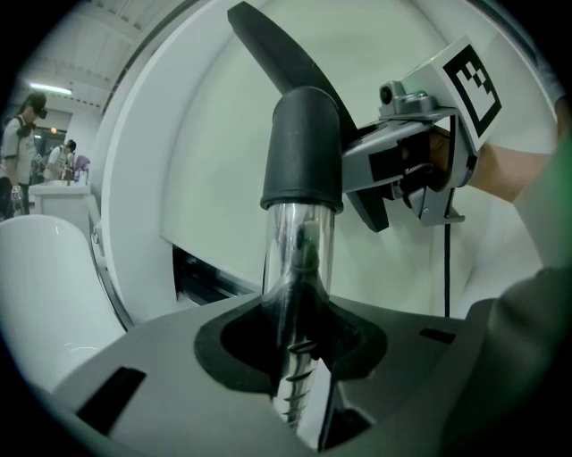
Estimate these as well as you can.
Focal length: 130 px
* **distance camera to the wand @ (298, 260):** 7.2 centimetres
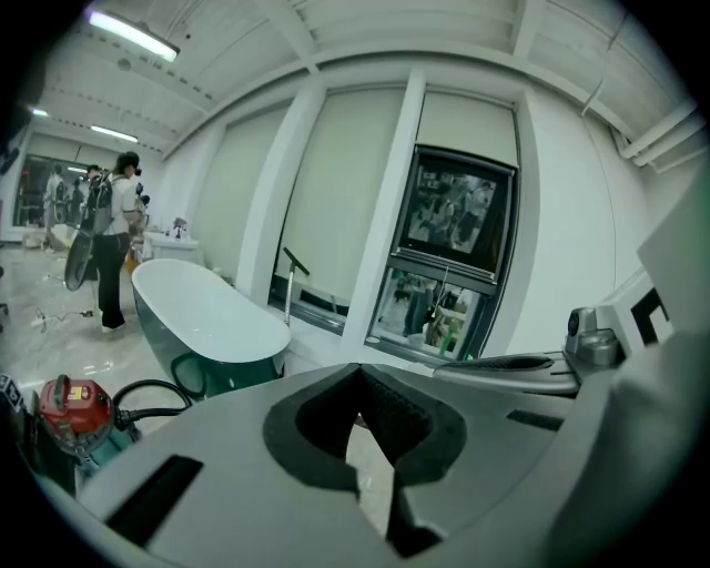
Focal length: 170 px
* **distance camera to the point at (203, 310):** 105.5 centimetres
